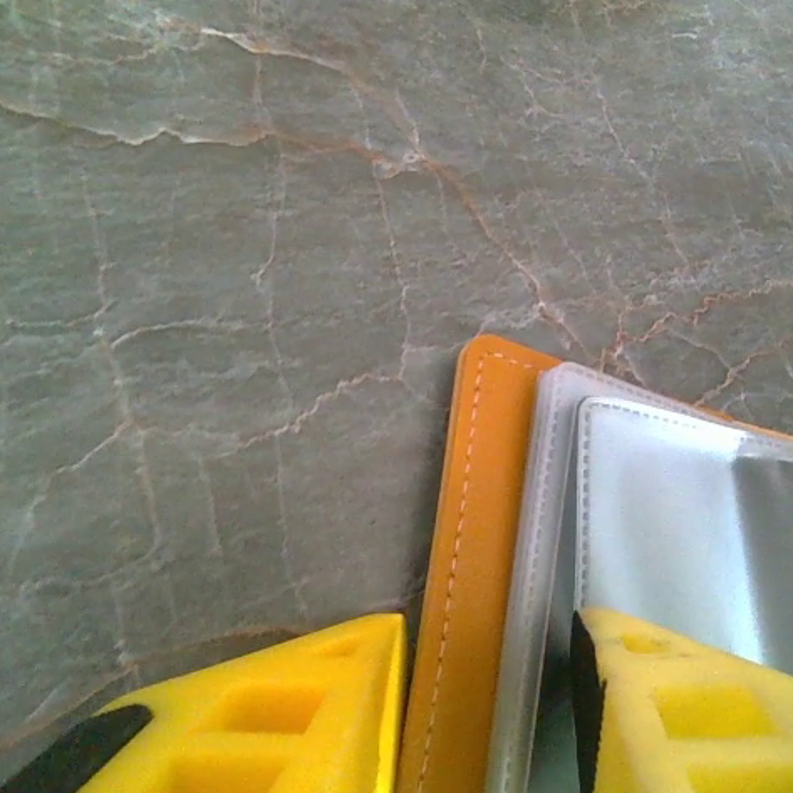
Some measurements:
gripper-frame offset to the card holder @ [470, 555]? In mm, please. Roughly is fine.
2 mm left, 6 mm up, 13 mm forward

